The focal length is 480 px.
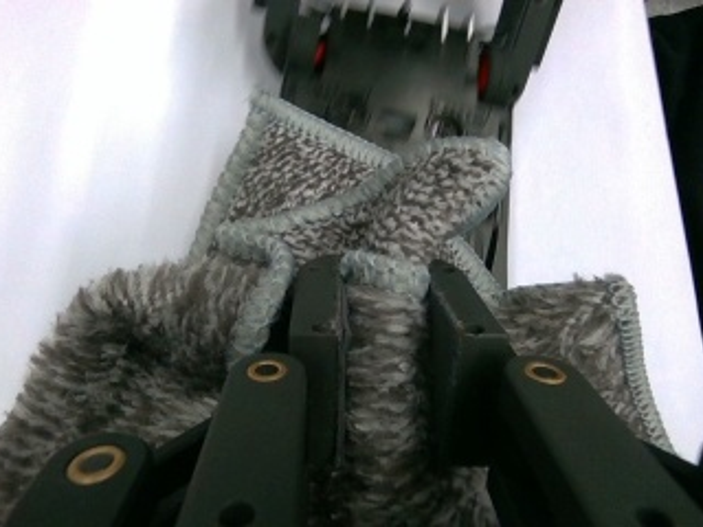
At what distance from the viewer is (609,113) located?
189mm

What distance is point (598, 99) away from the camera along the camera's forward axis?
0.190m

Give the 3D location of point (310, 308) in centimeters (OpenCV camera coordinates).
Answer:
(-0.6, 0.7, 7.2)

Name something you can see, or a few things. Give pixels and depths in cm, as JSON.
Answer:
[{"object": "grey cloth", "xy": [352, 207], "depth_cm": 9.5}]

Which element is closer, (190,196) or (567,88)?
(190,196)

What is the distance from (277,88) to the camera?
168mm

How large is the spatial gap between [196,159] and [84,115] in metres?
0.040

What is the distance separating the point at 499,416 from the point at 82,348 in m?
0.070

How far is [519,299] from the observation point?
0.095 metres

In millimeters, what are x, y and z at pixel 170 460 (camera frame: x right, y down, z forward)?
(-24, 25, 61)

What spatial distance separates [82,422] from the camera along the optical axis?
8.2cm

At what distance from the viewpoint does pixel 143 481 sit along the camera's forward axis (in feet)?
0.174

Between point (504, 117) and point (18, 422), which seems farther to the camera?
point (504, 117)

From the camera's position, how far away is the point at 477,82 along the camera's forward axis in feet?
0.485

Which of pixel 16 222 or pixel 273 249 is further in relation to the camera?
pixel 16 222

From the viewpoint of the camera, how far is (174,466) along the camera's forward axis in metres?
0.061

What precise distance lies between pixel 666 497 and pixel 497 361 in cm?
2.6
